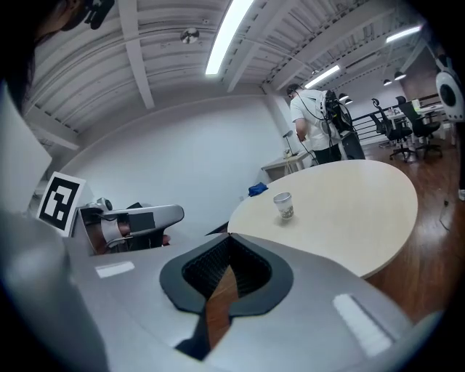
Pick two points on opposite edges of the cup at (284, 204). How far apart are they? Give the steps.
Physical size ≈ 10.4 cm
Edge pixels: (280, 193), (289, 218)
Apparent size = sqrt((289 - 280)^2 + (218 - 193)^2) = 27 px
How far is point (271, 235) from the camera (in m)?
0.355
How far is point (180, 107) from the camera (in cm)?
170.3
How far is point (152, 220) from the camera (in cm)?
10.6
